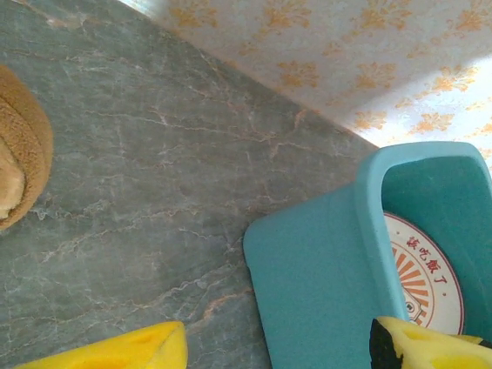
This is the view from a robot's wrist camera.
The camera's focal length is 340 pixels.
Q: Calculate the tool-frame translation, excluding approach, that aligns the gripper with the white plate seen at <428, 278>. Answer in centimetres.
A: 16.7 cm right and 16.2 cm down
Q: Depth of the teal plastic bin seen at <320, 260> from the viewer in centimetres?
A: 26.2 cm
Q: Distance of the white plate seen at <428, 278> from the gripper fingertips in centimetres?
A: 33.5 cm
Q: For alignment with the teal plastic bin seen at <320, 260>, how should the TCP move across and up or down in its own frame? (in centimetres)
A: 3.1 cm right and 7.7 cm down
